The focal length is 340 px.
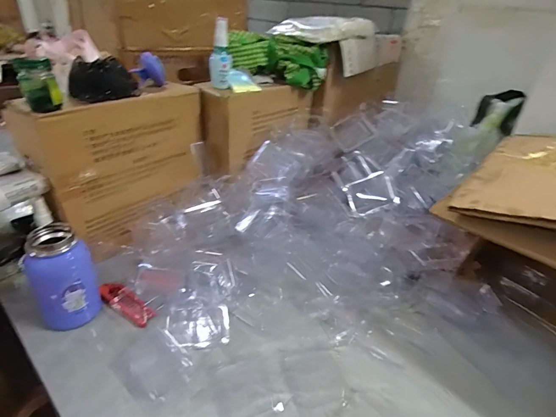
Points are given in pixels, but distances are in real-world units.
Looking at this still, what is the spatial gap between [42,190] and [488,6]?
1.04 meters

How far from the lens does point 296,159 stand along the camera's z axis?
0.68 metres

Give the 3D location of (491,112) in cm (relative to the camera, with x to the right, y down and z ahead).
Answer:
(50.9, -22.8, 80.2)

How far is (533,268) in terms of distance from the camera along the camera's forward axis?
26.19 inches

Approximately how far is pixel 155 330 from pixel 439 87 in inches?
35.91

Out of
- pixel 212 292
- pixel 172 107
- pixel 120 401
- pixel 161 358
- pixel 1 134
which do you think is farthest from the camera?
pixel 1 134

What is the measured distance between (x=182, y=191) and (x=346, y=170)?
37.8 cm

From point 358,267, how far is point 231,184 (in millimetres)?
288

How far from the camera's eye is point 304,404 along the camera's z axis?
41.5 centimetres

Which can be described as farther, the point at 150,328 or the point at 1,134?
the point at 1,134

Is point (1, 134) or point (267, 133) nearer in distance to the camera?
point (267, 133)

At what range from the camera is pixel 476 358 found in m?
0.49

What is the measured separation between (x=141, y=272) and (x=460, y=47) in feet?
3.07

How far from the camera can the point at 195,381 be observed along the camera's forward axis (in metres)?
0.43

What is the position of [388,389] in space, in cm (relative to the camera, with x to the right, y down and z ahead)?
(14.5, 23.8, 44.2)

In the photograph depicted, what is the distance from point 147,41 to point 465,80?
2.632 ft

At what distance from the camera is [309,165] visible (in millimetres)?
684

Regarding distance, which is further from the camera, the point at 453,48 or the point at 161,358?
the point at 453,48

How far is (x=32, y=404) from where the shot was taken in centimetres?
62.8

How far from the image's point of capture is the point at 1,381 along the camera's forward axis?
62.2 centimetres

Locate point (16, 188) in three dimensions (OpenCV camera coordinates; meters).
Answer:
(-0.380, -0.029, 0.489)

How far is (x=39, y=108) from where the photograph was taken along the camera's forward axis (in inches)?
18.67

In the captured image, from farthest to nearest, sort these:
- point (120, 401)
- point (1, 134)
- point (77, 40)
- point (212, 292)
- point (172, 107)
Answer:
point (1, 134), point (77, 40), point (172, 107), point (212, 292), point (120, 401)
